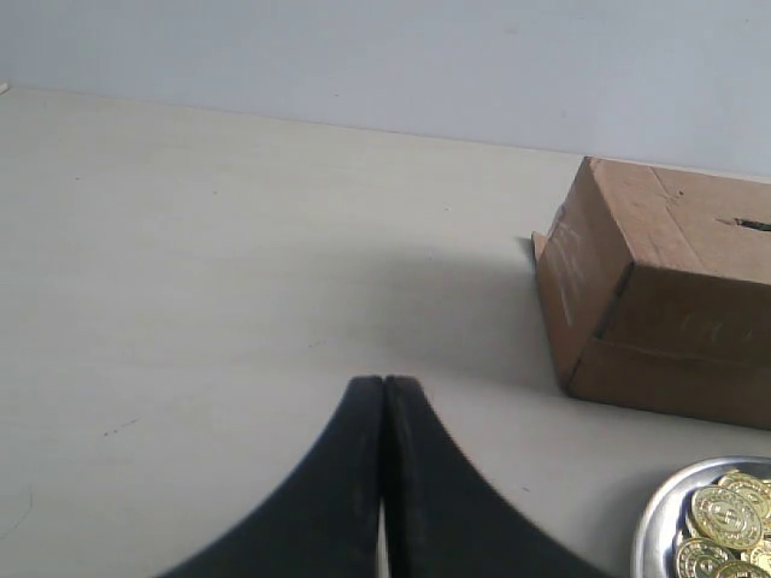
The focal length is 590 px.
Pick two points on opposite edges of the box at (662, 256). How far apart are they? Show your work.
Actual size ≈ 16.4 cm
Endpoints: (640, 409), (676, 169)
Size in pixels = √((676 − 640)² + (409 − 169)²) = 243 px
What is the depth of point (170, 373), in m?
0.35
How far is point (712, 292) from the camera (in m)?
0.31
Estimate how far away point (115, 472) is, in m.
0.29
